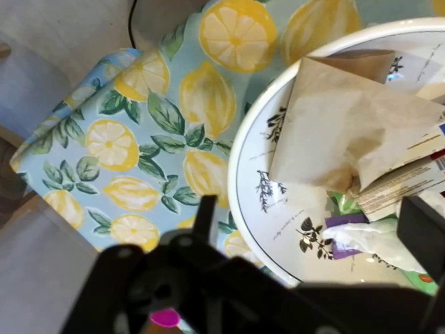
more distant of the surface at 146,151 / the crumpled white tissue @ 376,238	the surface at 146,151
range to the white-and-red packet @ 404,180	33.5 centimeters
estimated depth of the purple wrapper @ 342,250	41.3 centimeters
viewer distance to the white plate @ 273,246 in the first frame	40.7 centimeters
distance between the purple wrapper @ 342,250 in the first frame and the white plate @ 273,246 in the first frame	8.8 centimeters
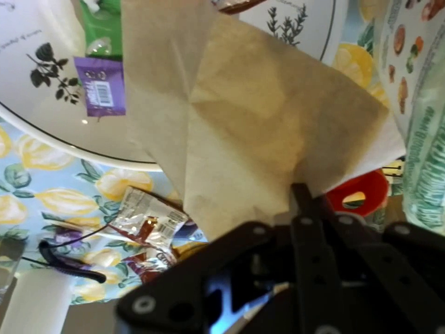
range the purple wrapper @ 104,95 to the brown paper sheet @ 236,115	23.3 centimeters
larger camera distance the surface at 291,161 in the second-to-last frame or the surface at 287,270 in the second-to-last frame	the surface at 287,270 in the second-to-last frame
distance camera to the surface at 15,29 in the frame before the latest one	133.9 centimeters
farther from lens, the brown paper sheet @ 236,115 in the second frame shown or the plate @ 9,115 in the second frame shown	the plate
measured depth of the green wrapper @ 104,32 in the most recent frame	31.3 centimeters
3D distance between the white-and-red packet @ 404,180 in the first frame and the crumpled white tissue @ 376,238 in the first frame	7.6 centimeters
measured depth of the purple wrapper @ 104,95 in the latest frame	35.8 centimeters
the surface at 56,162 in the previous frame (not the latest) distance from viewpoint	49.6 centimeters
